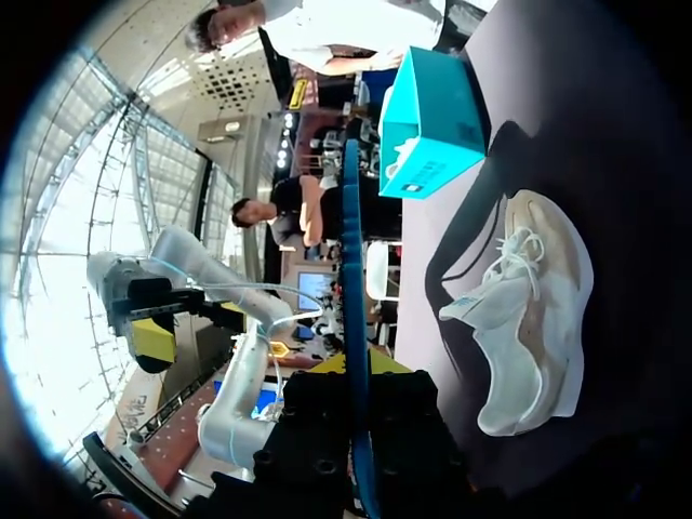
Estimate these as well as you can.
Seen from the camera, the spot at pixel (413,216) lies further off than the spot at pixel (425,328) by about 14.9 cm.
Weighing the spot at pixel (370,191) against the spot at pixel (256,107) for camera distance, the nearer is the spot at pixel (370,191).
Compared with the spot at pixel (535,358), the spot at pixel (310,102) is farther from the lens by 445.7 cm.
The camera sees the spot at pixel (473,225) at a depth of 41.7 cm.
